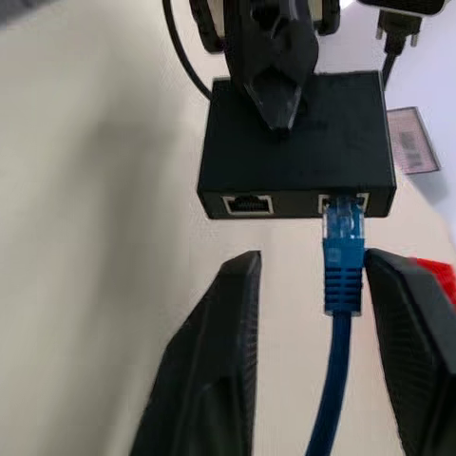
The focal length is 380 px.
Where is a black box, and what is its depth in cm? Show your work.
Position in the image: (257, 175)
Edges: (204, 146), (390, 144)
Size in pixels = sqrt((390 - 204)**2 + (146 - 144)**2) = 186 px
Real size ~ 5.8 cm
Distance from the camera = focal length * real size / size in pixels = 380 * 5.8 / 186 = 11.8 cm
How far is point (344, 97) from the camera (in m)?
0.123
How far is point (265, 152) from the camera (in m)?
0.117
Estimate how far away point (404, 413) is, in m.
0.071
